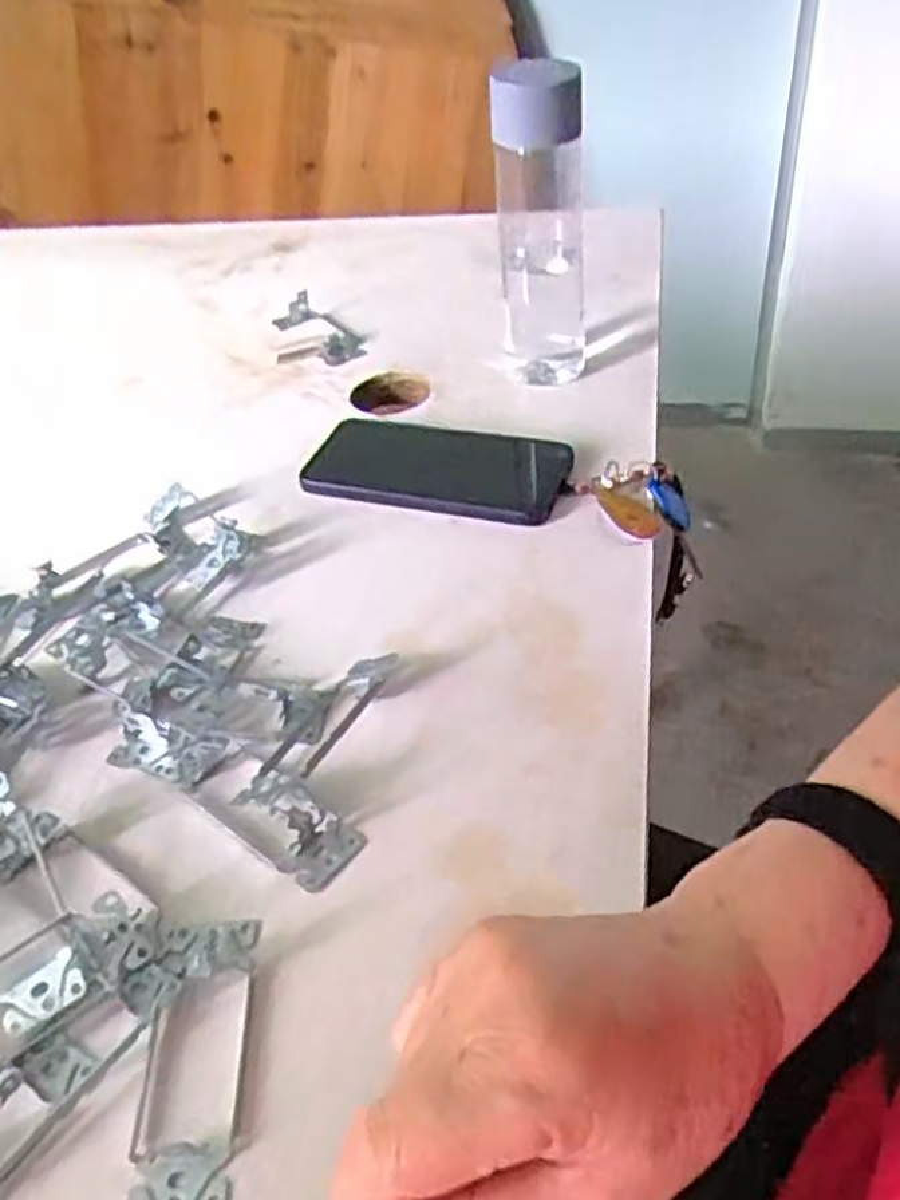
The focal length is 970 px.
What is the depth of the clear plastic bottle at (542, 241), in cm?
65.6
